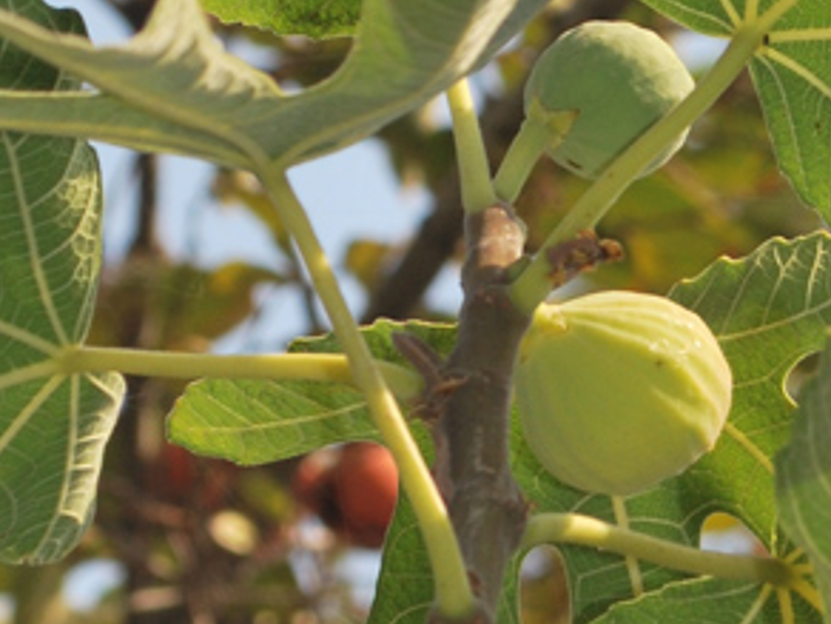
### check: width of the small round fruit at pixel [621, 391] < 18 mm?
(A) Yes
(B) No
(B) No

### Estimate how far from the lens the small round fruit at pixel [621, 391] is.
(A) 242 mm
(B) 1138 mm
(C) 405 mm
(D) 679 mm
(D) 679 mm

